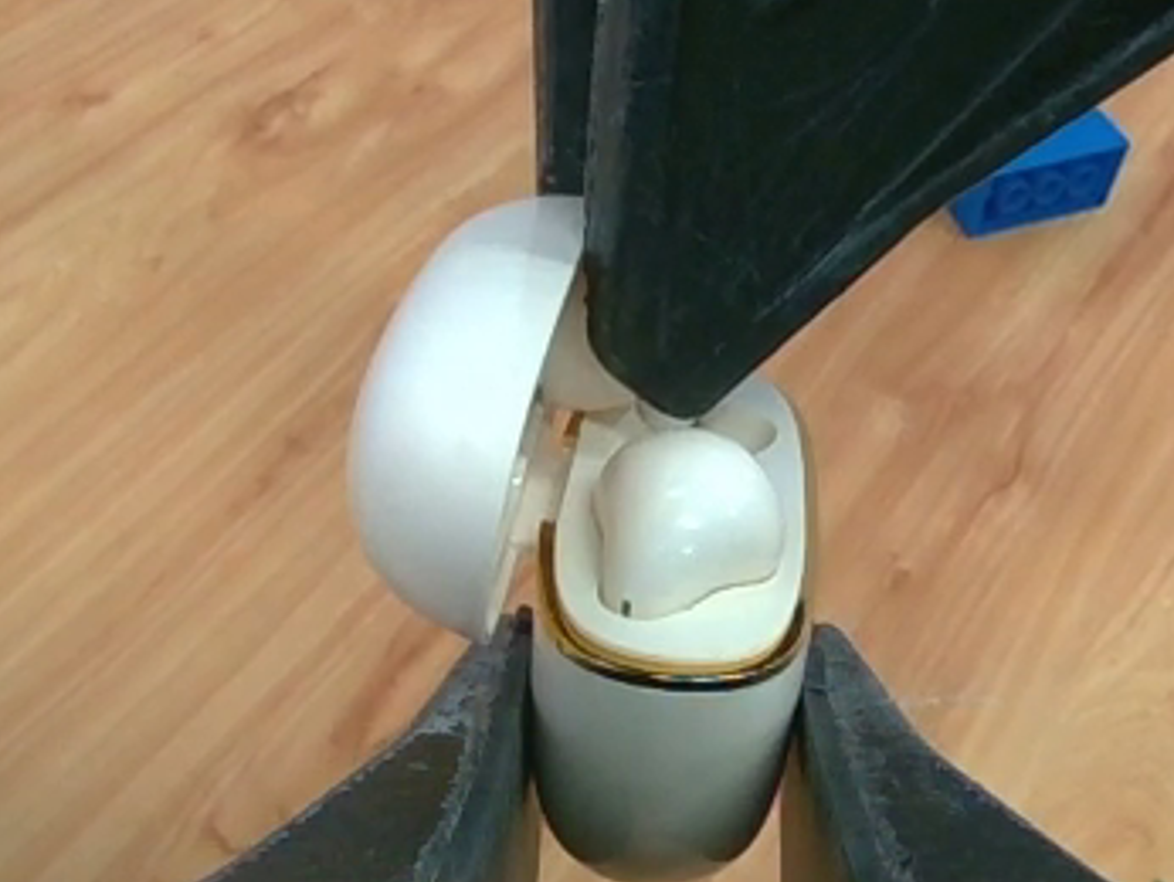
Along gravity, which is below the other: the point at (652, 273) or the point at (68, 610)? The point at (68, 610).
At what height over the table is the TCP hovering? 24.0 centimeters.
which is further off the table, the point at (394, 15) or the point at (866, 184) The point at (866, 184).
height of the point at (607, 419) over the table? 27.5 centimeters.
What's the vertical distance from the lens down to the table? 36.8 centimeters.
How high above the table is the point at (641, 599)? 27.7 centimeters.
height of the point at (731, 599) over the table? 27.5 centimeters.
